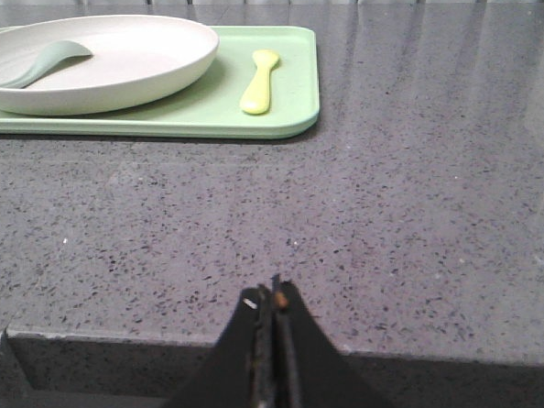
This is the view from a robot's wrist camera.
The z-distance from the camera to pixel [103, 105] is 12.7 in.
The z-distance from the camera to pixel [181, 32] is 18.3 in.
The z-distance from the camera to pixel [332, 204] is 9.8 in.
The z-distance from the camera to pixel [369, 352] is 6.7 in.
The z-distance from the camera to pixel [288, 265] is 8.3 in.
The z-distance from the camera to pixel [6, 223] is 9.4 in.
